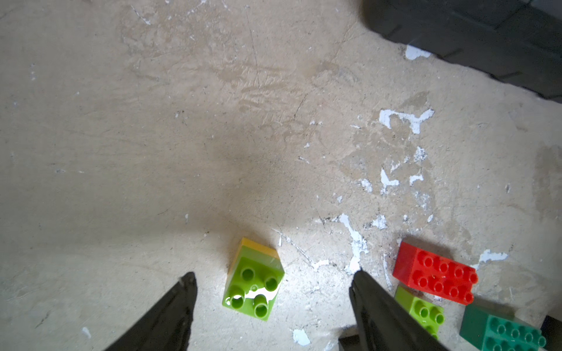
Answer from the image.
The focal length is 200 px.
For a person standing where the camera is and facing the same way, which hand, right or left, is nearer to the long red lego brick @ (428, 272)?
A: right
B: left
A
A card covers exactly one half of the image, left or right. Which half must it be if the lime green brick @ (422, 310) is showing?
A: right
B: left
B
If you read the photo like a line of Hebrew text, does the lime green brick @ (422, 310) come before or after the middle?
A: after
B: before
B
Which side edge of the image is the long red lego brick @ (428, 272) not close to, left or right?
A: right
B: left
B
